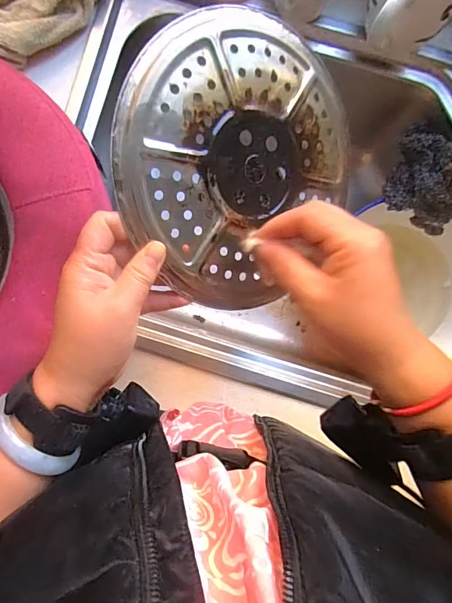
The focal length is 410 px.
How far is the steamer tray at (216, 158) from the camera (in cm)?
29.4
